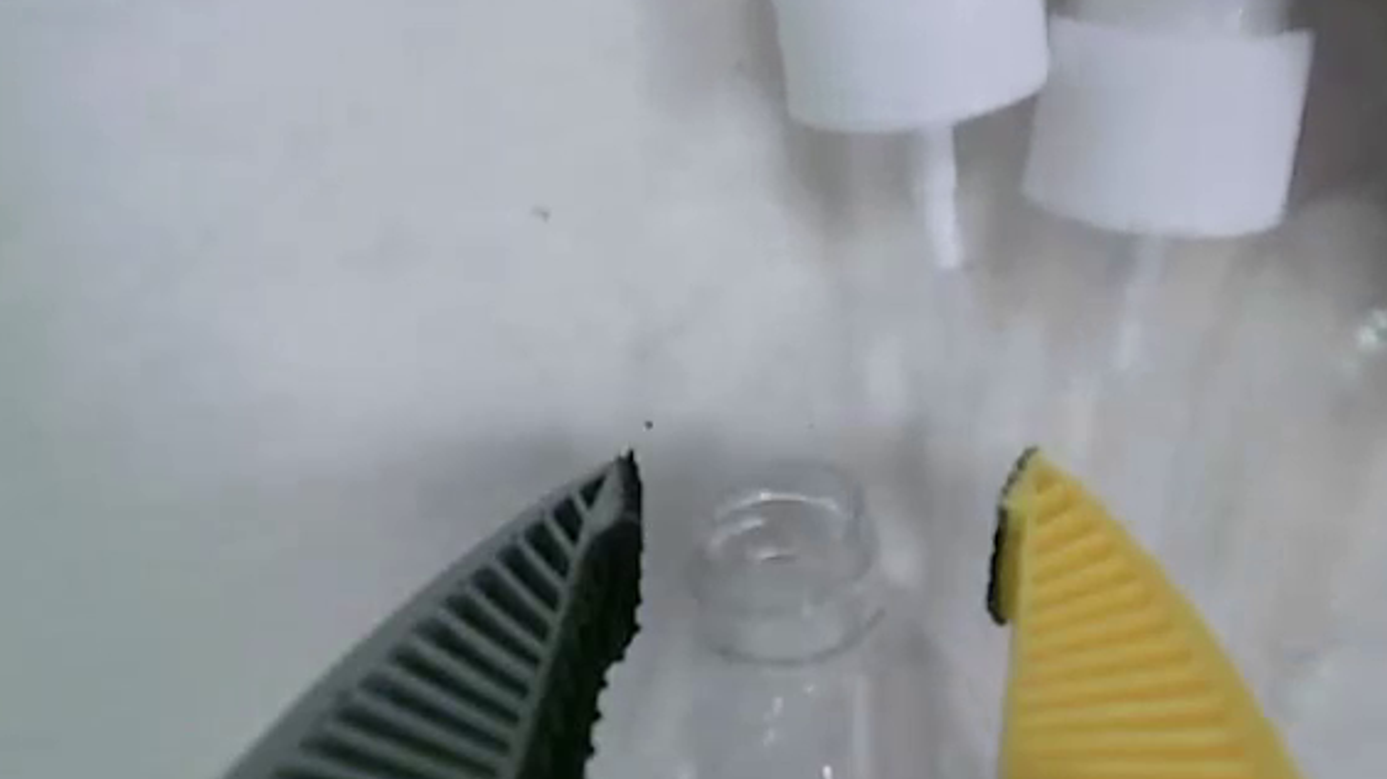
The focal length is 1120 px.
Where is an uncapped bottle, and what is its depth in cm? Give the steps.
Position in the image: (782, 597)
Edges: (676, 690), (949, 690)
Apparent span = 949 - 676 = 273 px
Real span ~ 4.2 cm
Distance = focal length * real span / apparent span = 1120 * 4.2 / 273 = 17.2 cm
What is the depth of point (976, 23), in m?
0.108
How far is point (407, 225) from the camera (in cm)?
13.0
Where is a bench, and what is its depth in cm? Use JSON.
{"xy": [240, 104], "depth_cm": 12.2}
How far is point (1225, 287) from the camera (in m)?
0.138
